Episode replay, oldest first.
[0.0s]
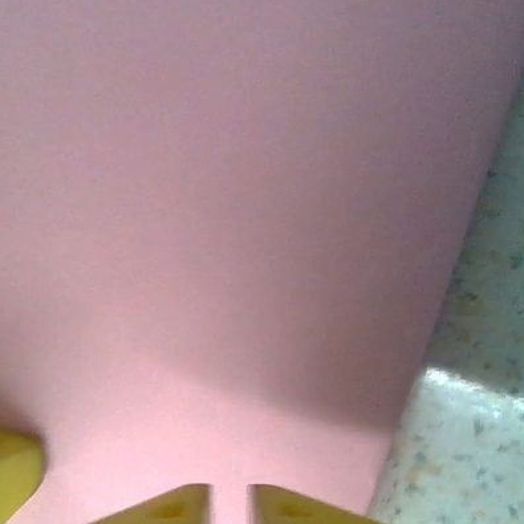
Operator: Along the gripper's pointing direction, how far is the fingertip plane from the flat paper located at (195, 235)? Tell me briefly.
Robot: 2.5 cm along the approach axis.
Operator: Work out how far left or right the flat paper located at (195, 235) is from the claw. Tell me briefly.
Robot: Should be 0.7 cm to the left.
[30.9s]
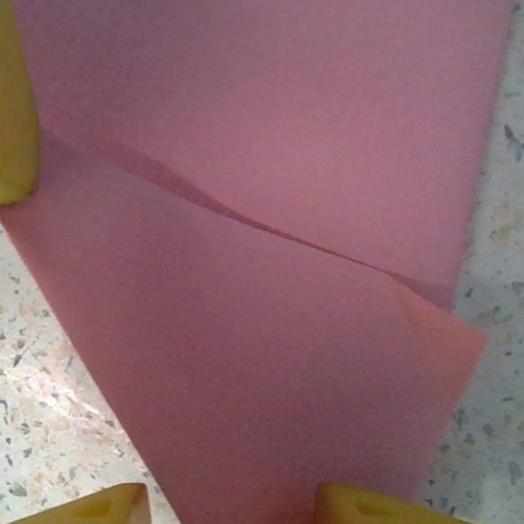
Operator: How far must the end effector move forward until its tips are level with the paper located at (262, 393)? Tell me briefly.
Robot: Still 1.7 cm.
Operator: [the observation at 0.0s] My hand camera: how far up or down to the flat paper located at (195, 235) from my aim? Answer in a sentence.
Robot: That's 4.3 cm up, gripper frame.
